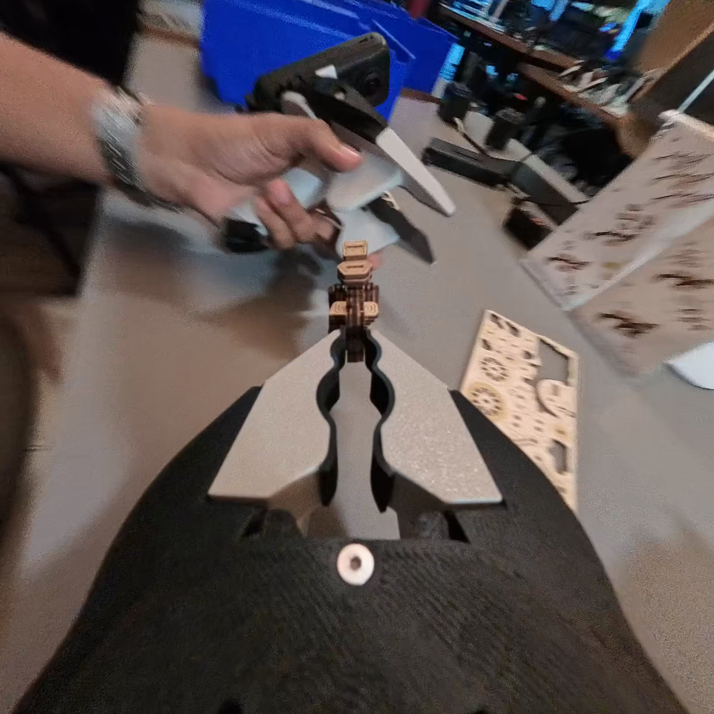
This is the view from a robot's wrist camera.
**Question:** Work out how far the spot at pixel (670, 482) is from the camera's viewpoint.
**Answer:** Approximately 22.7 cm.

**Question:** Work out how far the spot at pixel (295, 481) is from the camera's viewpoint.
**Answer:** Approximately 6.7 cm.

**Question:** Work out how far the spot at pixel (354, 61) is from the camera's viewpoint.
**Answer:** Approximately 23.2 cm.

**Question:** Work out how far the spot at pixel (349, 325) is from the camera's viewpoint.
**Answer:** Approximately 14.8 cm.

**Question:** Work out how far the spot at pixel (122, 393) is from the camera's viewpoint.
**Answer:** Approximately 17.5 cm.

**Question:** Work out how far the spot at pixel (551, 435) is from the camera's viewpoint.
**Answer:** Approximately 22.5 cm.

